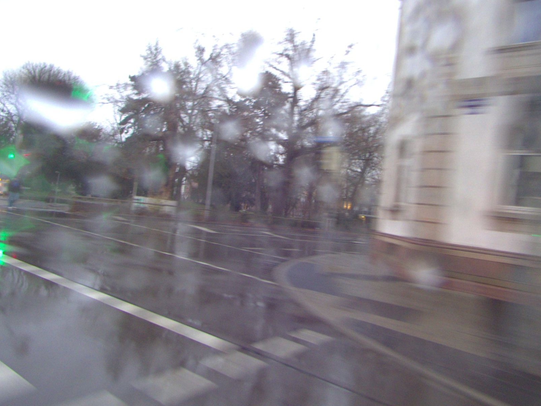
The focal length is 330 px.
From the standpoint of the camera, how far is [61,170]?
5470 centimetres

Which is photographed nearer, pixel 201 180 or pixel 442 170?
pixel 442 170

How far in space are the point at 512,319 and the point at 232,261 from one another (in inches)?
265

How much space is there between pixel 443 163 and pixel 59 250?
9.26 metres

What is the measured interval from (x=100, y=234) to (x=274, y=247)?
21290 millimetres

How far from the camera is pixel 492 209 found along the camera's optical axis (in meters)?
7.61

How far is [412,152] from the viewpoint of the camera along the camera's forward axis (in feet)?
31.0

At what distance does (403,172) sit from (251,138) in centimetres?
2014

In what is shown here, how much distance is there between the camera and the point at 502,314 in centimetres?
629

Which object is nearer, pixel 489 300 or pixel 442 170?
pixel 489 300

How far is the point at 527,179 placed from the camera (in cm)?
746

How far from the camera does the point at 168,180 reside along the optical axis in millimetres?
32873

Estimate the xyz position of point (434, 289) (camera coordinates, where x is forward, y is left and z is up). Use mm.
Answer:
(7676, -3796, -1930)

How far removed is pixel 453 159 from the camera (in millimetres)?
8110

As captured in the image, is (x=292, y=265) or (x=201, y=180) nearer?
(x=292, y=265)

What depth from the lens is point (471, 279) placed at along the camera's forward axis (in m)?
7.66

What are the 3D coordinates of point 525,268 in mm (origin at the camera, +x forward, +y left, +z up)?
(7224, -5551, -1372)

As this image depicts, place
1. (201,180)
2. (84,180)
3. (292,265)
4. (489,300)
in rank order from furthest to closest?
(84,180)
(201,180)
(292,265)
(489,300)

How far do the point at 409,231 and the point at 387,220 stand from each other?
7.19 feet

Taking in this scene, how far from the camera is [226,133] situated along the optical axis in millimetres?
26967

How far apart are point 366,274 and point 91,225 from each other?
57.6ft

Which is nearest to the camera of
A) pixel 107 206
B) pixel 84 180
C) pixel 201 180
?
pixel 107 206

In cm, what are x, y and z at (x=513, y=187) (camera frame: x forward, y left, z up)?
(760, -553, 33)
